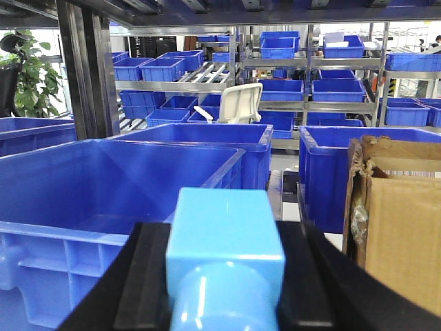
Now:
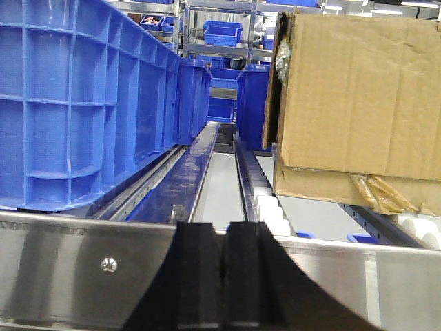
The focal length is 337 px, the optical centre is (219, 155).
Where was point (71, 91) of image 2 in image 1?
hidden
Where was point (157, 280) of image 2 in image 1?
on the gripper
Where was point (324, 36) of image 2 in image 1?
[408, 205]
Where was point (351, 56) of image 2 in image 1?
out of view
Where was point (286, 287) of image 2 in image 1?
on the gripper
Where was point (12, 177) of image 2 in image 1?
out of view
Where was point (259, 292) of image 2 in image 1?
on the gripper
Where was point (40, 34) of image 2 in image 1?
hidden
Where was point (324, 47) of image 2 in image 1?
[408, 216]
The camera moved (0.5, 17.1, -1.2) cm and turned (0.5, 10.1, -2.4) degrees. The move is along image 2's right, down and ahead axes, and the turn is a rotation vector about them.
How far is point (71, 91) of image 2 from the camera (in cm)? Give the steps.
Same point in image 1: hidden, so can't triangulate
Depth ≈ 24.9 cm
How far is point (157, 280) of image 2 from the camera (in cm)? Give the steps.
Same point in image 1: it moves with the camera, so can't triangulate
Depth ≈ 8.3 cm
